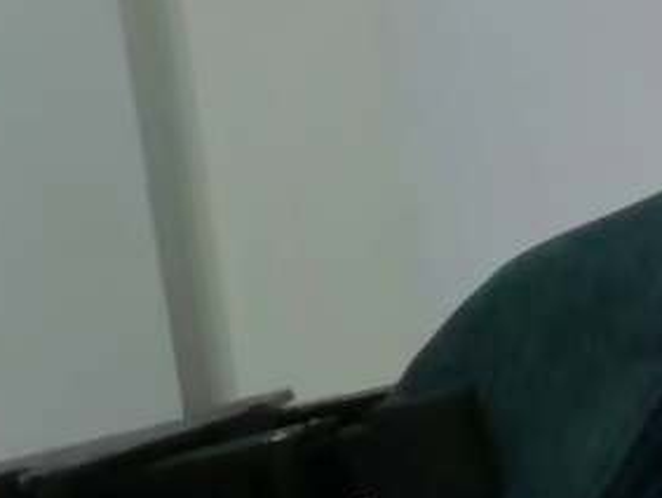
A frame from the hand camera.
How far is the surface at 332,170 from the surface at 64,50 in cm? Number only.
29.6

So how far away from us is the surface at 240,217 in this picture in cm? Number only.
109.1

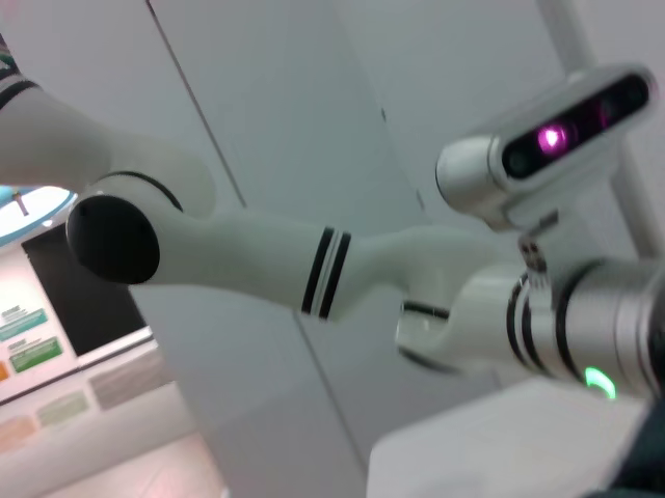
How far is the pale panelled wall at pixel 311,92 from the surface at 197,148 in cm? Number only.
26.5

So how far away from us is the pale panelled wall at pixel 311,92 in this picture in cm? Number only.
122.7

